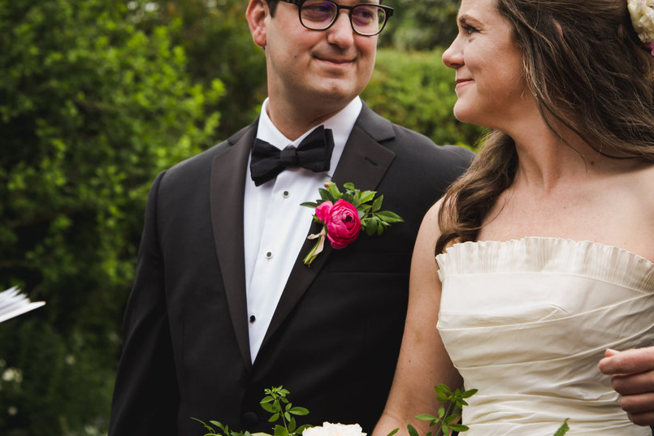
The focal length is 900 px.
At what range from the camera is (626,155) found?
2.32 m

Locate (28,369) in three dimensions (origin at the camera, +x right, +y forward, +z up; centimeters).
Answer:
(-293, 872, -149)

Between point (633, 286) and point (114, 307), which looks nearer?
point (633, 286)

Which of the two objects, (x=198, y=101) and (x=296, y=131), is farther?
(x=198, y=101)

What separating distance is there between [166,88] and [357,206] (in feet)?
21.8

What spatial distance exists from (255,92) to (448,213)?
27.5 feet

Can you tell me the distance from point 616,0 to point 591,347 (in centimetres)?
92

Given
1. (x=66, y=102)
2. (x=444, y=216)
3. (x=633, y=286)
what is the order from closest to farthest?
(x=633, y=286), (x=444, y=216), (x=66, y=102)

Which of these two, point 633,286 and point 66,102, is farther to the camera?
point 66,102

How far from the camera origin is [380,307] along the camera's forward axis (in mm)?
2676

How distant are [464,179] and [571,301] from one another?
0.58 m

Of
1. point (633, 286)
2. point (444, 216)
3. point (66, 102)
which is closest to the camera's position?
point (633, 286)

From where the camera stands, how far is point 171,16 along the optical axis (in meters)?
11.2

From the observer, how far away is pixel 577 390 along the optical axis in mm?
2183

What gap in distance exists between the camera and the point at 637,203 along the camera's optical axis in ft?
7.34

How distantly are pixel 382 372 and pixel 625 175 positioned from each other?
0.89m

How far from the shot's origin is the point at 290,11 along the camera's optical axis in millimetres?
2958

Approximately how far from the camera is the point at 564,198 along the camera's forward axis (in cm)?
237

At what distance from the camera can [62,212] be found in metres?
8.74

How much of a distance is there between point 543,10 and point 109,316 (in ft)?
27.4

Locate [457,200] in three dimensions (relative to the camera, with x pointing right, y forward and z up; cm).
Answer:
(37, 257, 5)

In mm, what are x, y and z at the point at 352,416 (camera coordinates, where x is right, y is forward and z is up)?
(72, 2618, -575)

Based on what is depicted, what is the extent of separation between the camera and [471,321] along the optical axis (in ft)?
7.51
